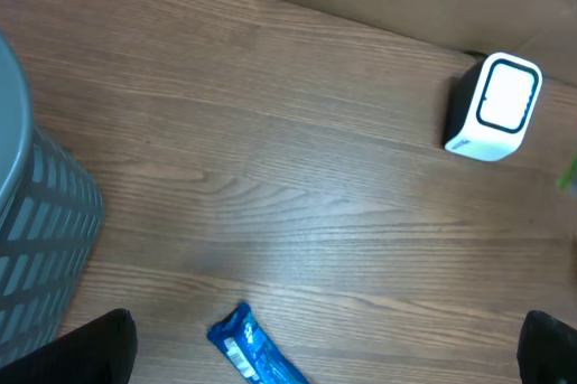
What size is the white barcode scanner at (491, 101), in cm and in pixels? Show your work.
True size ≈ 13.9 cm
Edges: (473, 157), (508, 53)
Size in pixels = √((508 − 473)² + (157 − 53)²) = 110 px
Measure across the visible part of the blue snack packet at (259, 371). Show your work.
True size ≈ 4.8 cm
Edges: (248, 381), (280, 354)
Size in pixels = √((280 − 248)² + (381 − 354)²) = 42 px
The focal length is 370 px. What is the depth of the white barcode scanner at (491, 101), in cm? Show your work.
Depth = focal length × true size ÷ size in pixels = 370 × 13.9 ÷ 110 = 46.8 cm
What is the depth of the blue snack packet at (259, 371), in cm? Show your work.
Depth = focal length × true size ÷ size in pixels = 370 × 4.8 ÷ 42 = 42.3 cm
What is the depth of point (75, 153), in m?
0.42
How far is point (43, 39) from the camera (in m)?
0.42
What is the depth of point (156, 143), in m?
0.44
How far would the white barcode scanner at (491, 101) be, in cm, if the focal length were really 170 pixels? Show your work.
Depth = focal length × true size ÷ size in pixels = 170 × 13.9 ÷ 110 = 21.5 cm
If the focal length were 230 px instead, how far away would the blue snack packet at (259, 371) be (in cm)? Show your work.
Depth = focal length × true size ÷ size in pixels = 230 × 4.8 ÷ 42 = 26.3 cm
